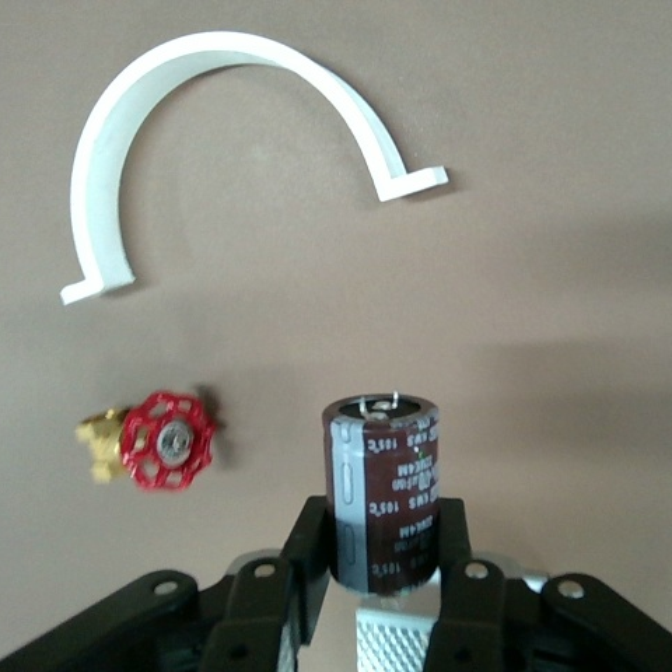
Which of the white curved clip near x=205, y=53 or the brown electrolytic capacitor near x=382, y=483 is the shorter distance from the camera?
The brown electrolytic capacitor
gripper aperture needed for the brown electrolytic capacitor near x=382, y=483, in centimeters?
2.8 centimeters
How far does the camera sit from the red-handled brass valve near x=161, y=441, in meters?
0.264 meters
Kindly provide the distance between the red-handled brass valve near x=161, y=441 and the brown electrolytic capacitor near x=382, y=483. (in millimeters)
180 millimeters
